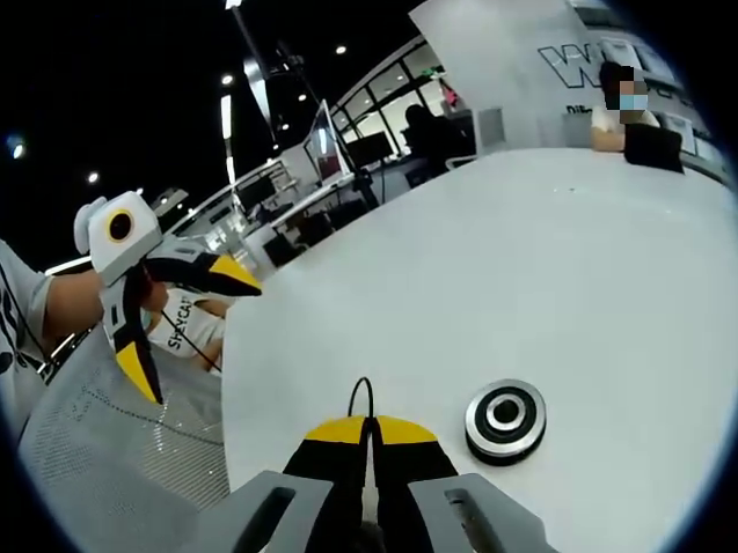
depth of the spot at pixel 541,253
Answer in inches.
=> 8.1 in
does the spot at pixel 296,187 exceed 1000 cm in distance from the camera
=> nope
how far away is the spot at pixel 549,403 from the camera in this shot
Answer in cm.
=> 9.4 cm
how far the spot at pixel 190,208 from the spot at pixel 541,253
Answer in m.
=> 4.982 m
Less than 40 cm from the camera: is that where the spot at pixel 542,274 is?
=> yep
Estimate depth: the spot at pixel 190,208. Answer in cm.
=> 354.7 cm
